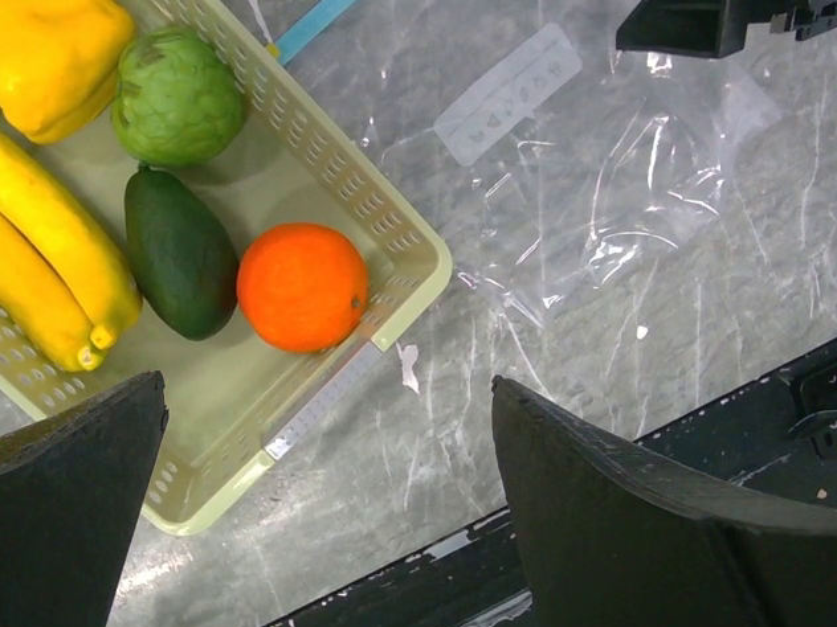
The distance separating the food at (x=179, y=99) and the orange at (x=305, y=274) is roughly 0.110 m.
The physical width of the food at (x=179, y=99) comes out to 0.069 m.
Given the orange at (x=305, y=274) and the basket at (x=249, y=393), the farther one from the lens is the basket.
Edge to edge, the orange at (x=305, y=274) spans 0.072 m.
